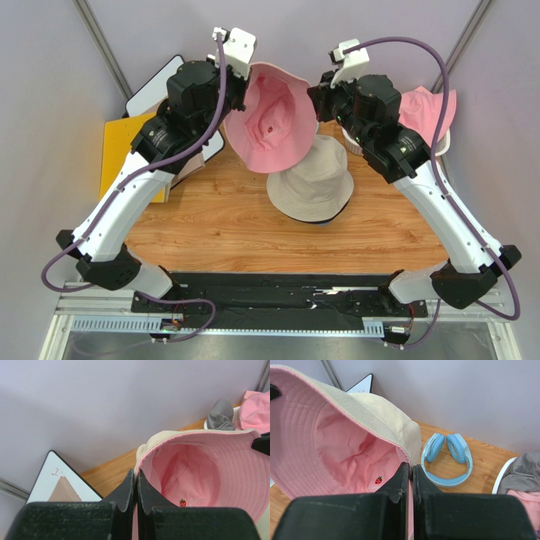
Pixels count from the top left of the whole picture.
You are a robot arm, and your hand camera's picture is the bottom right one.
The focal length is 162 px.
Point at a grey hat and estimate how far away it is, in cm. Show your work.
Location: (533, 470)
Edges: (528, 452), (531, 491)
Size in pixels = √((531 − 528)² + (491 − 452)²) = 39 px
Real size ≈ 12.1 cm
Distance from the camera = focal length × real size / size in pixels = 162 × 12.1 / 39 = 50.3 cm
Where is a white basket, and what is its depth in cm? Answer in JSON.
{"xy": [500, 476], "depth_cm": 50.7}
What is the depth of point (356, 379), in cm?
74.8
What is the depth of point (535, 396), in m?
0.453
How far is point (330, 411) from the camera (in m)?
0.203
